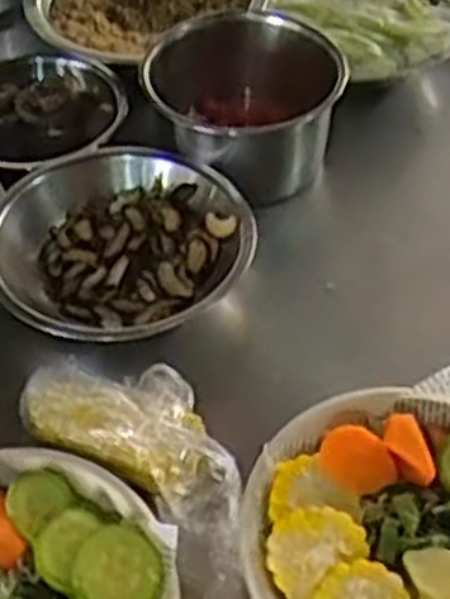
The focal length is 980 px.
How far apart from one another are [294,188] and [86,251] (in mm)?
177

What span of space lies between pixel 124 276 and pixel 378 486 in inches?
8.83

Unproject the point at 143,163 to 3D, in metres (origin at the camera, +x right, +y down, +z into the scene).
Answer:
(-0.058, -0.098, 0.700)

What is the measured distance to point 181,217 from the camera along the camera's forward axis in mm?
709

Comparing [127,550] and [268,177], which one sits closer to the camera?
[127,550]

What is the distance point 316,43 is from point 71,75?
20.6 centimetres

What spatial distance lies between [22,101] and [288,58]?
0.702 ft

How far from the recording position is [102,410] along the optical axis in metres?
0.576

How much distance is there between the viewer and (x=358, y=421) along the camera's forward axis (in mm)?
596

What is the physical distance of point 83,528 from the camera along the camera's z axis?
55.4cm

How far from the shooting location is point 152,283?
682mm

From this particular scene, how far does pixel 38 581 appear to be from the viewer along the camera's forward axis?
550 mm

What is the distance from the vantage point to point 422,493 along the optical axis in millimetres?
564

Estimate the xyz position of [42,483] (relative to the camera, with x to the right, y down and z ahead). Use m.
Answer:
(-0.105, 0.104, 0.570)

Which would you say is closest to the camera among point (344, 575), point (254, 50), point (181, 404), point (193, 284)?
point (344, 575)

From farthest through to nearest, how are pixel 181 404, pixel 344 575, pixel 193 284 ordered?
pixel 193 284 → pixel 181 404 → pixel 344 575

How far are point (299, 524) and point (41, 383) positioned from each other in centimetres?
17.7

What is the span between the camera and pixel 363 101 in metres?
0.762

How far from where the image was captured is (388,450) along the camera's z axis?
0.564 meters

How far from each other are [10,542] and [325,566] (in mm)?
169

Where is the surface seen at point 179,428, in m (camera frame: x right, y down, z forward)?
(-0.026, 0.071, 0.557)

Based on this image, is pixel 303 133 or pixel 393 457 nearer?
pixel 393 457

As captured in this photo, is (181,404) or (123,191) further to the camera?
(123,191)
